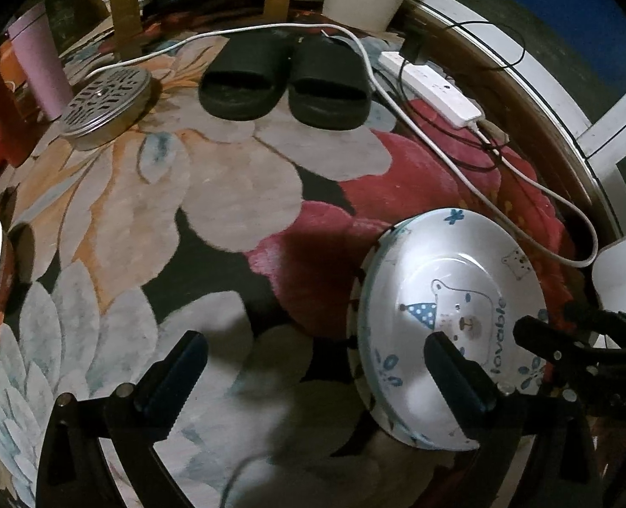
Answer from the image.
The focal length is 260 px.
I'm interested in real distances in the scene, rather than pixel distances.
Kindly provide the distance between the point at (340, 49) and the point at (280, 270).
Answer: roughly 284 millimeters
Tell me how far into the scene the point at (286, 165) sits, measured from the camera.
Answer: Its depth is about 235 millimeters.
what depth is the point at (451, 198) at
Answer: That's 260 millimeters.
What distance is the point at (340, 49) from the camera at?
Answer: 253 millimeters, roughly.
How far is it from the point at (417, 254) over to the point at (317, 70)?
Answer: About 225 millimeters, straight-line.
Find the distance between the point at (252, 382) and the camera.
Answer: 167 millimeters.
